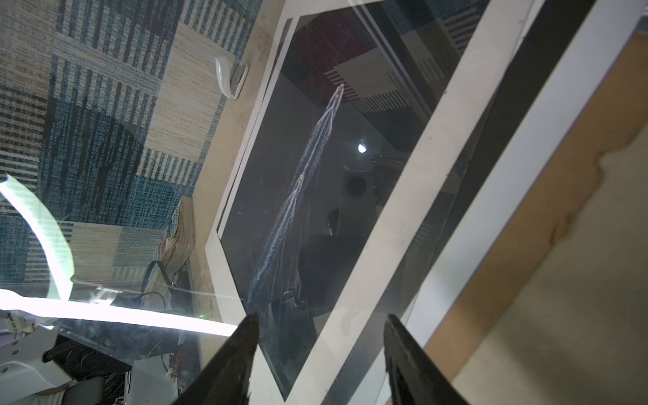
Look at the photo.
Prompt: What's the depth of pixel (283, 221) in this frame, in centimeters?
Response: 23.4 centimeters.

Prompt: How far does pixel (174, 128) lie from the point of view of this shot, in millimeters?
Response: 513 millimeters.

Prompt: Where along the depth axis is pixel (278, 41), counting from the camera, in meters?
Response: 0.319 meters.

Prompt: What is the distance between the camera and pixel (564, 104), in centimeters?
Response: 9.8 centimeters.

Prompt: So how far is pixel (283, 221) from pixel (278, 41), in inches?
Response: 9.7 inches.

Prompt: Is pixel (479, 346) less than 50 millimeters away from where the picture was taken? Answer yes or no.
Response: No.

